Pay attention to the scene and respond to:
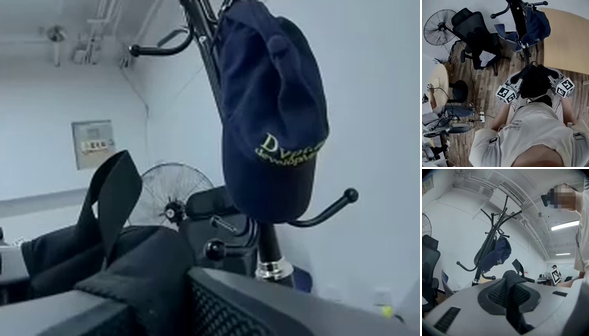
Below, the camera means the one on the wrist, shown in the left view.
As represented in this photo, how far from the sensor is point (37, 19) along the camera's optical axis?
173.0 cm

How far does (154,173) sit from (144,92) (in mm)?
1362

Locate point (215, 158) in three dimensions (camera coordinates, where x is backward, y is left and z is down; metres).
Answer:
(-1.906, -0.045, -0.076)

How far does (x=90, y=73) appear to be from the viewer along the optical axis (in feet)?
8.311

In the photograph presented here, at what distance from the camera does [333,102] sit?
3.585ft

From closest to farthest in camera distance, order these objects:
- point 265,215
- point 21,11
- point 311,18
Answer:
point 265,215 → point 311,18 → point 21,11

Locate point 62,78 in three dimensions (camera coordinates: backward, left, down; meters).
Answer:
(-2.317, 1.685, -1.032)

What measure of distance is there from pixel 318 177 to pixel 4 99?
9.444ft

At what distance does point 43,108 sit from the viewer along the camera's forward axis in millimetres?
2135

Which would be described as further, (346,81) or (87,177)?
(87,177)

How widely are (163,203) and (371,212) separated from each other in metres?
1.426

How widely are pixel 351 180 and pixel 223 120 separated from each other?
1033mm

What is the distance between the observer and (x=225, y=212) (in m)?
1.330

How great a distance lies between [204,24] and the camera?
351mm

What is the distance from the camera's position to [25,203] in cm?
191.8

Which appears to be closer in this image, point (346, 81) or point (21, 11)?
point (346, 81)

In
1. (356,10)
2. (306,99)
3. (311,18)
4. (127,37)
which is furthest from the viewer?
(127,37)

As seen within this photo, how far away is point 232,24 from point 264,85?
98 millimetres

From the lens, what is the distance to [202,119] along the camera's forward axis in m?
1.976

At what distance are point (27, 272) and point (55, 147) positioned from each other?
2.480 m

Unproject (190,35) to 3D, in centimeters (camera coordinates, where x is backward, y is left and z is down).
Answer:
(-37.5, 3.1, -22.9)

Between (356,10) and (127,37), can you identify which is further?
(127,37)

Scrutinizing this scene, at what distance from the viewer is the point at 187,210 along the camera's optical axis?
142.2 cm
